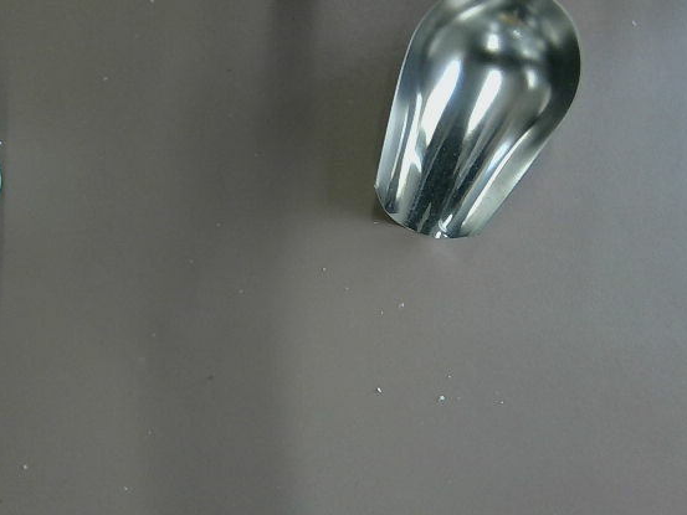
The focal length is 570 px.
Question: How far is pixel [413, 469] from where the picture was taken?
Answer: approx. 36.7 cm

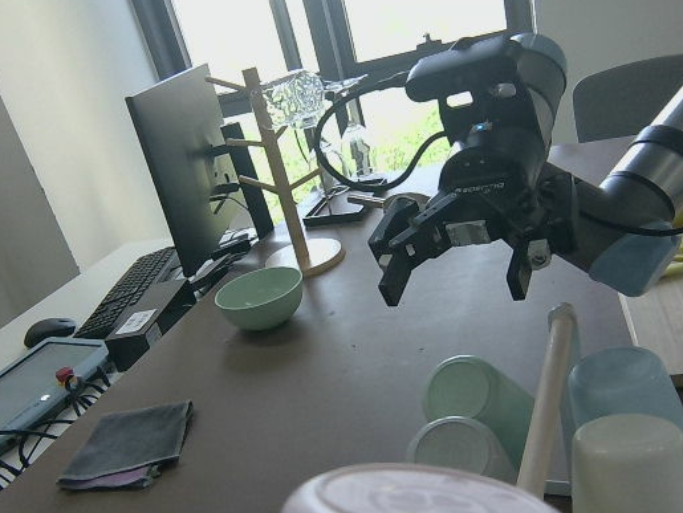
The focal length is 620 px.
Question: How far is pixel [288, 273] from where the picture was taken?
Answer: approx. 107.2 cm

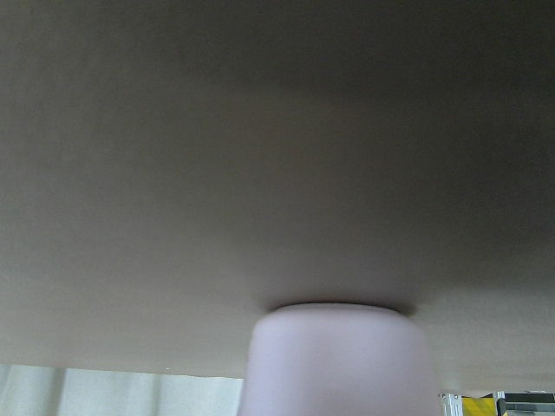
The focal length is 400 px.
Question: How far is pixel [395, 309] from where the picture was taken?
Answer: approx. 12.5 cm

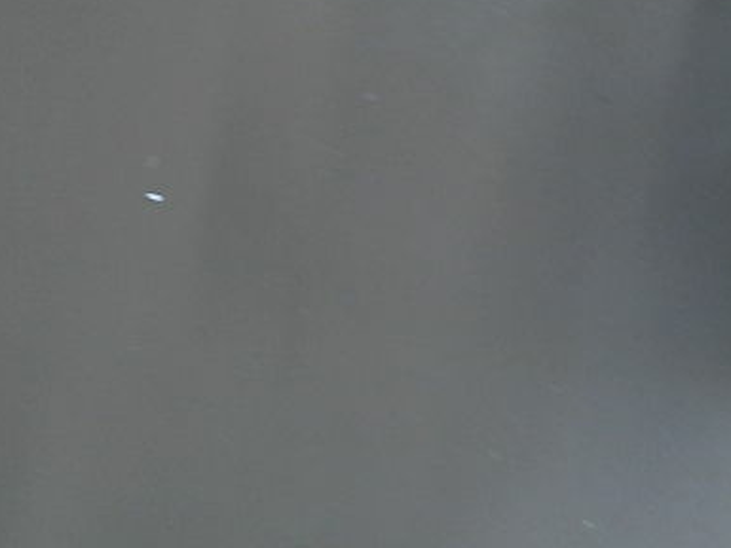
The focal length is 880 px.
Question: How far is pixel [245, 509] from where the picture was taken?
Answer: approx. 28.9 cm

